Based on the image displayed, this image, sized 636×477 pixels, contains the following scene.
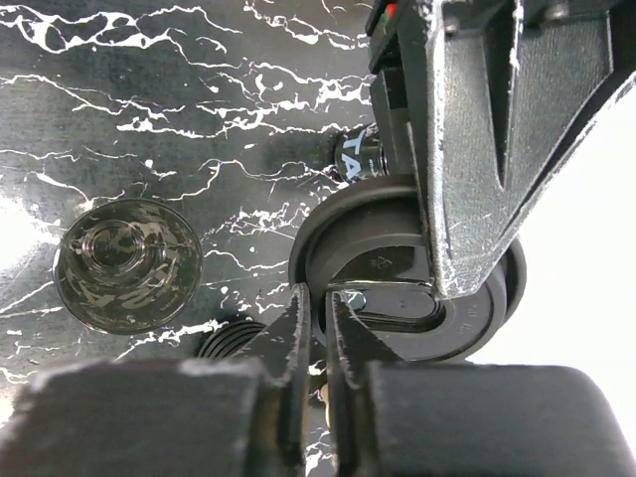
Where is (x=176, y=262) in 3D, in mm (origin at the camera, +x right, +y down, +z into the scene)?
(-130, 18, 348)

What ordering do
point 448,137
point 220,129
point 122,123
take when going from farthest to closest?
point 220,129, point 122,123, point 448,137

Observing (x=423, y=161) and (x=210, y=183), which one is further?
(x=210, y=183)

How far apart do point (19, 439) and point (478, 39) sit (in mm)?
122

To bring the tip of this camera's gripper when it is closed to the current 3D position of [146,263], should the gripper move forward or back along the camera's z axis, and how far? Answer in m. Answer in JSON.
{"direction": "forward", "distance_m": 0.188}

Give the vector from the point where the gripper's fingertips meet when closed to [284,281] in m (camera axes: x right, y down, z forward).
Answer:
(-0.039, 0.023, 0.276)

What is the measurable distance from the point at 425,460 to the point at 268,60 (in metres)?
0.407

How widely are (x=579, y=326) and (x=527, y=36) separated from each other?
1.814 ft

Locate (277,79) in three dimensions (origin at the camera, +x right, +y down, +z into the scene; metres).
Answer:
(-0.044, -0.164, 0.389)

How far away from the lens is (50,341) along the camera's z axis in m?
0.304

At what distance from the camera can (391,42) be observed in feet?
0.393

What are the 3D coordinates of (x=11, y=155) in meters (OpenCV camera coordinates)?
(-0.223, -0.063, 0.276)

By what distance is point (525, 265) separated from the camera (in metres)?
0.140

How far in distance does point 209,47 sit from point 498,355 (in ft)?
2.015

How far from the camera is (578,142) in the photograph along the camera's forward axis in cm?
10.9

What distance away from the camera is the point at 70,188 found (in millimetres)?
299

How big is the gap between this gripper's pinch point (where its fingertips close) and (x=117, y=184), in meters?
0.246

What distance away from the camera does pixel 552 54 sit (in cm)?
10.7

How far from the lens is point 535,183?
0.366 feet

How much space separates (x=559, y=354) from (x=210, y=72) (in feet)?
1.936

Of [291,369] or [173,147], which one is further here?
[173,147]

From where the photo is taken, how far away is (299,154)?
0.416m

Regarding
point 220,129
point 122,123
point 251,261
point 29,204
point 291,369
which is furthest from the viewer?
point 251,261

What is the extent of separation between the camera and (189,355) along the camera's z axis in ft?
1.222

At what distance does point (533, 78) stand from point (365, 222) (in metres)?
0.063

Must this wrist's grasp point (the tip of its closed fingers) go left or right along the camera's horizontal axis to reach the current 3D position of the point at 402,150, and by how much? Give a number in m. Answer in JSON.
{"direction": "right", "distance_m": 0.030}

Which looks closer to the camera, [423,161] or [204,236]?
[423,161]
